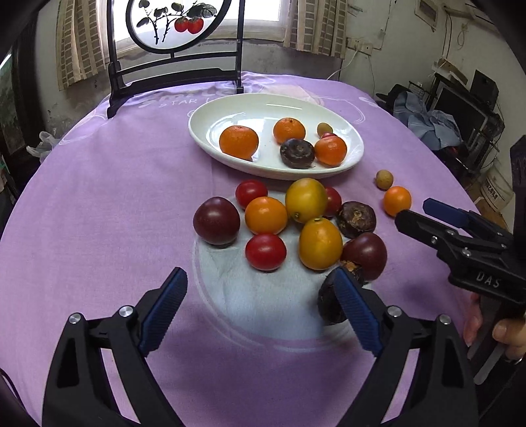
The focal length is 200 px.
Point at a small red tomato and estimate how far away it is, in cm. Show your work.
Pixel: (265, 251)
Opposite edges: (245, 252), (286, 252)
Size in the image = 286 − 245 = 41 px
Actual size ≈ 3.1 cm
Distance from the camera = focal length × actual size / size in the image = 200 × 3.1 / 41 = 15.1 cm
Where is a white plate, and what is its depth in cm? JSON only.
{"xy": [258, 111], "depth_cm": 33.2}
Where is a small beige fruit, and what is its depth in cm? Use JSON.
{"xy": [384, 180], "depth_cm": 23.0}
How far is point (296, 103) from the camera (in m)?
0.343
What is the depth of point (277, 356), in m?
0.116
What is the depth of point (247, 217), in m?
0.167
